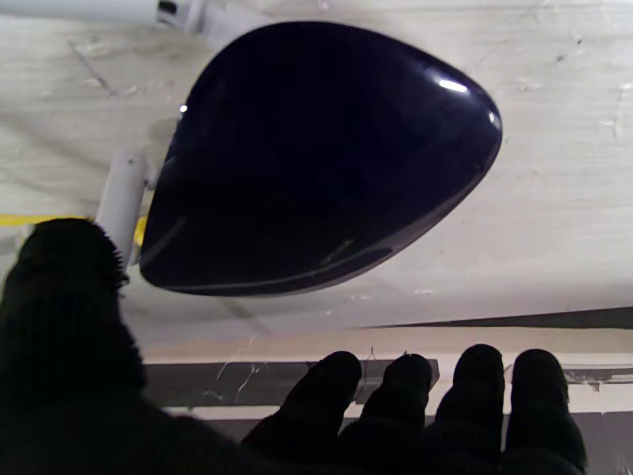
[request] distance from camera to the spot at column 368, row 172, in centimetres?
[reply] About 15.5 cm
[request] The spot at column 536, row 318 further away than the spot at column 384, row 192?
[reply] Yes
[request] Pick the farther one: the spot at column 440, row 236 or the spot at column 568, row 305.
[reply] The spot at column 568, row 305
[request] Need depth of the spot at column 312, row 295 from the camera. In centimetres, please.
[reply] About 32.3 cm
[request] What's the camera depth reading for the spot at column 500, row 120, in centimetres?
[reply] About 15.3 cm
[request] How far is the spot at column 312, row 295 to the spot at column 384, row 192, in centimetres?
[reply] About 17.7 cm
